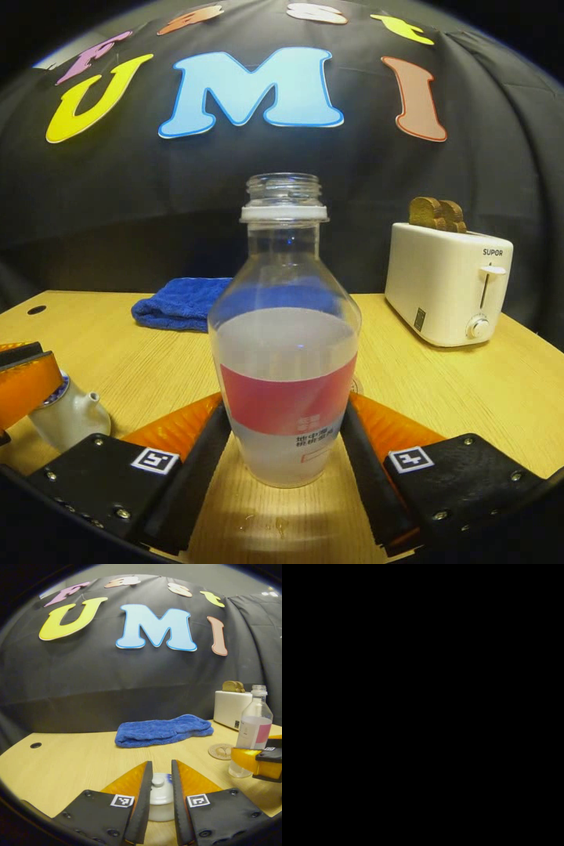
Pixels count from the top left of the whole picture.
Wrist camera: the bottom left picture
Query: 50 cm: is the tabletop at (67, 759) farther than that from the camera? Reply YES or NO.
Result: NO
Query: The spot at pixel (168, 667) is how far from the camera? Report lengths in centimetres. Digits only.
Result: 51.5
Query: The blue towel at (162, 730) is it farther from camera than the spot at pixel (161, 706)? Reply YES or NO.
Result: NO
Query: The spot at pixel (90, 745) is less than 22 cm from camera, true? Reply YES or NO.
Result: NO
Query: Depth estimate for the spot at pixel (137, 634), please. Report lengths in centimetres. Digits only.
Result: 47.5
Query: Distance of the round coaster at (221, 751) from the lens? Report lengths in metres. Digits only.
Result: 0.268
